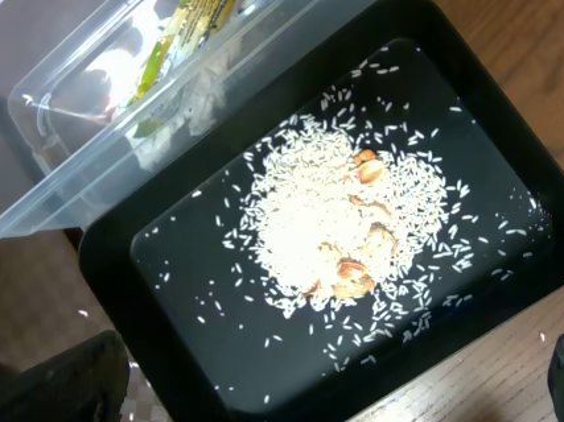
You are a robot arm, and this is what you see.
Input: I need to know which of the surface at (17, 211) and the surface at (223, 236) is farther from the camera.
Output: The surface at (223, 236)
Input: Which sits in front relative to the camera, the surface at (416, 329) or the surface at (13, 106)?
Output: The surface at (416, 329)
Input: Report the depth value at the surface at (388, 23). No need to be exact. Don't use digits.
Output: Twenty-six centimetres
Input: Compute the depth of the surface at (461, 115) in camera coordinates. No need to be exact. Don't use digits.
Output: Twenty-six centimetres
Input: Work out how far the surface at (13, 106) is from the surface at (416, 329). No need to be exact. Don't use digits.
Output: Thirty-three centimetres
